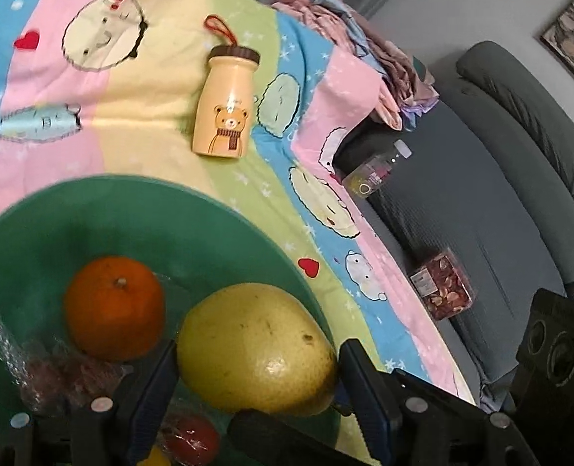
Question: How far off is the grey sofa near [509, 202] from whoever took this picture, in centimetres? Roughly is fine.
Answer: 61

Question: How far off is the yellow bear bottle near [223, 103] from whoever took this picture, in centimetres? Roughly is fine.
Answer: 32

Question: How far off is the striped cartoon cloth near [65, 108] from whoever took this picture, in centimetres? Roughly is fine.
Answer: 26

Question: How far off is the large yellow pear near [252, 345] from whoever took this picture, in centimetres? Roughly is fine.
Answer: 9

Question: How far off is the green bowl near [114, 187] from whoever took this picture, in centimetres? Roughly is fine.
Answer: 16

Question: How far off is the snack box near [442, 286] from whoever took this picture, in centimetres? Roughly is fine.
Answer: 53

